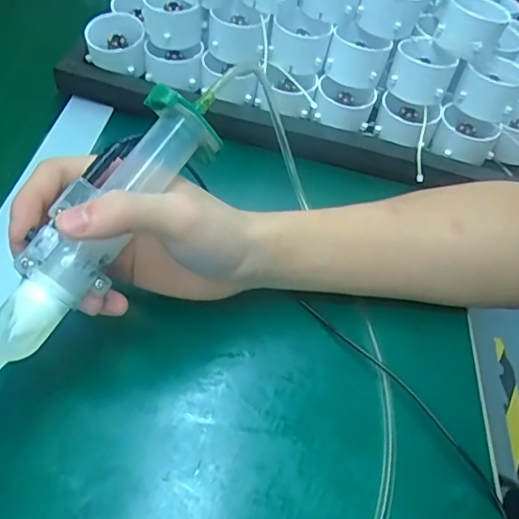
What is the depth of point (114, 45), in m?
0.471
